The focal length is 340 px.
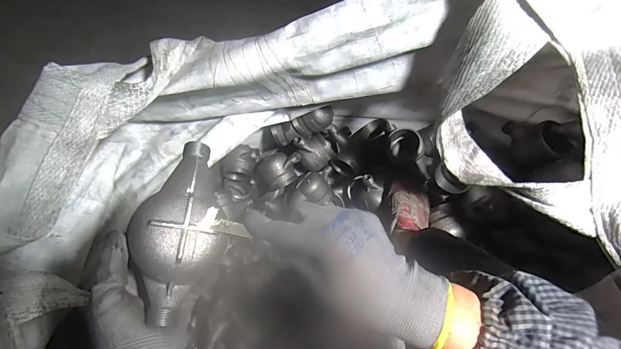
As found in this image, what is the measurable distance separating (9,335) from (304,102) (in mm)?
541

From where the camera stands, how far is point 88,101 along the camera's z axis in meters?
0.466

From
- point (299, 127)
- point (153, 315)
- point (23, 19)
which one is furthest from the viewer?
point (23, 19)

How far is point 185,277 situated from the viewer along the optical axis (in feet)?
0.895

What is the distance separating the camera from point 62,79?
48.0cm

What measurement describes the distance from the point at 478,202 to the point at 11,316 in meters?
0.756

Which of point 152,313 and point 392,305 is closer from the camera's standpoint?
point 392,305

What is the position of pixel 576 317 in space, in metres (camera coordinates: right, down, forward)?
(0.198, 0.106, 0.250)

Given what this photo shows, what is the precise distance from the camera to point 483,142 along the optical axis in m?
0.757

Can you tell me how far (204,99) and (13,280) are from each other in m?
0.382

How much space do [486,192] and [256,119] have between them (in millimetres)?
484

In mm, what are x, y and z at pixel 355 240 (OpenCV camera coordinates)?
(33, 49, 249)

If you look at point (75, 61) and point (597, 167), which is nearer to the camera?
point (597, 167)

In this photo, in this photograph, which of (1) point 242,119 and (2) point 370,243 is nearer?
(2) point 370,243

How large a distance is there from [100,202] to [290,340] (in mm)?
444

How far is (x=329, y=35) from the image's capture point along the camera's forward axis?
0.500 m

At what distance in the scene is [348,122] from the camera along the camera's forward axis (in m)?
0.878

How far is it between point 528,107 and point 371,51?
0.356 metres

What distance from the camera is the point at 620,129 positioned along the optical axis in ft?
1.490

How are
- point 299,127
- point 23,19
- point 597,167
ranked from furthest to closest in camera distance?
1. point 23,19
2. point 299,127
3. point 597,167

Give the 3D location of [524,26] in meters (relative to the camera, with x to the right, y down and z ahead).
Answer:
(0.265, -0.183, 0.419)

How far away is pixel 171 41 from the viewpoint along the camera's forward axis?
0.537 m

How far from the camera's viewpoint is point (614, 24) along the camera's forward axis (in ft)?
1.330
